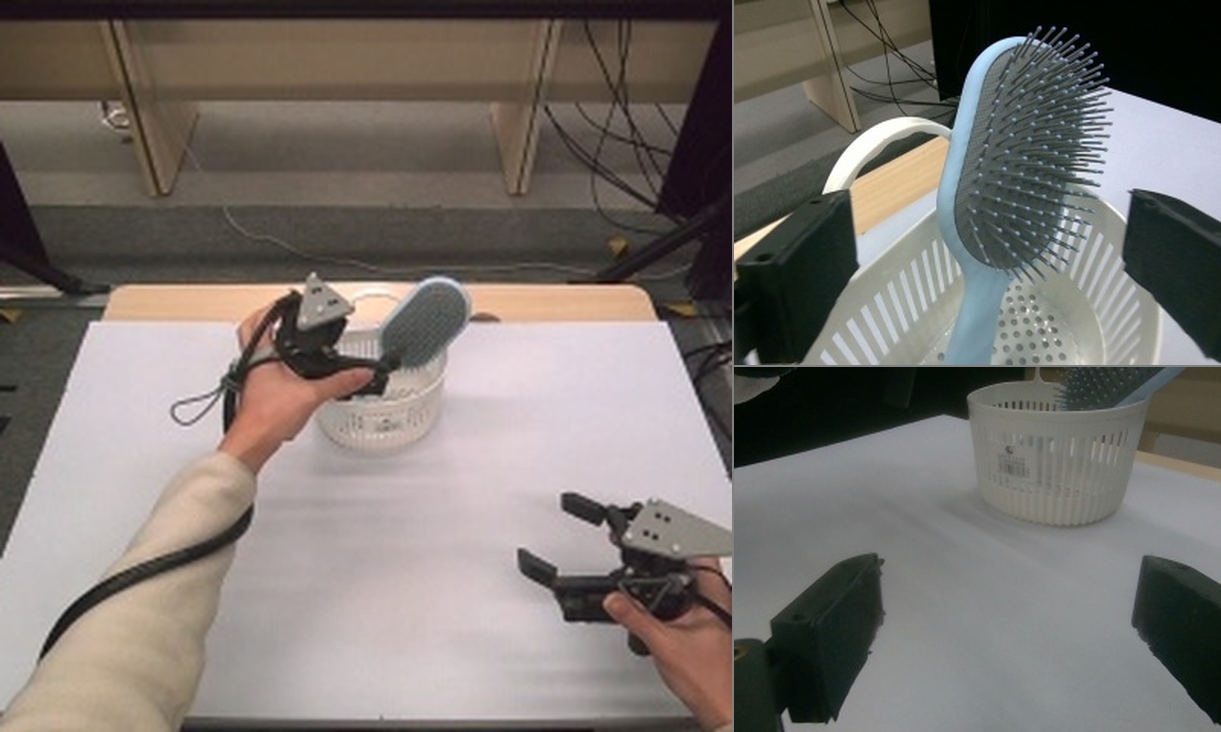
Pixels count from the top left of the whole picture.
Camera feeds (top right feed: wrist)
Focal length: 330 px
How much further from the lens than pixel <848, 172> is pixel <1164, 168>? [centimeters] A rough figure will do. -> Approx. 23 centimetres
How far does pixel <1051, 346> sit from pixel <848, 172>? [centimeters] A rough figure will do. -> Approx. 17 centimetres
How far is pixel <902, 303> away from pixel <1164, 168>? [centimeters] A rough figure will do. -> Approx. 31 centimetres
